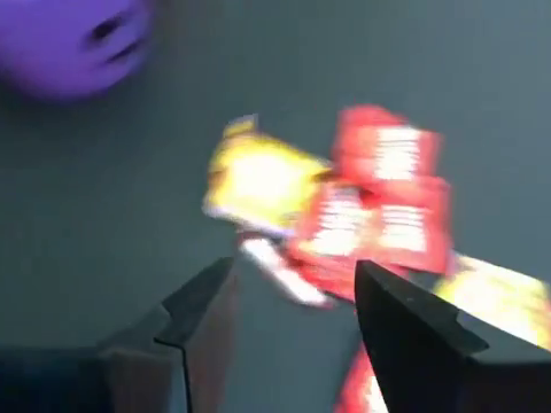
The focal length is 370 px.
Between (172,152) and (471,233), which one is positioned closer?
(172,152)

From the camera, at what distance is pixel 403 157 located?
1.068 ft

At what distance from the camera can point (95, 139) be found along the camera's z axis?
271mm

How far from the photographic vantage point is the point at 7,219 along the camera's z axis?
0.242 metres

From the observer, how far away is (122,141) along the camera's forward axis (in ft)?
0.903

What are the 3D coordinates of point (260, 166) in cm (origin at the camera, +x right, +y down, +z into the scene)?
(-1.2, -3.0, 28.1)

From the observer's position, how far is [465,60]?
1.265 feet

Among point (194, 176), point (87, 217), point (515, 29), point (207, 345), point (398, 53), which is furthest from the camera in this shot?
point (515, 29)

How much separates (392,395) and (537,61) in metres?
0.466

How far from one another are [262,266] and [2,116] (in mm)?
216

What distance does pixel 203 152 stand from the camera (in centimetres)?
28.9

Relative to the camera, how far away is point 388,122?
1.107 ft

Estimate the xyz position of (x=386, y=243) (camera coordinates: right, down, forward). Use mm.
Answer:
(85, 29, 290)

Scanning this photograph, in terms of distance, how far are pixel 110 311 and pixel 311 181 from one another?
170 millimetres

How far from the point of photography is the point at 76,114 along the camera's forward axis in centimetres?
27.2

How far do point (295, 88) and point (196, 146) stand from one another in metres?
0.103

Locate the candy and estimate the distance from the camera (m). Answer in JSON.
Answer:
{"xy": [355, 218], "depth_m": 0.283}
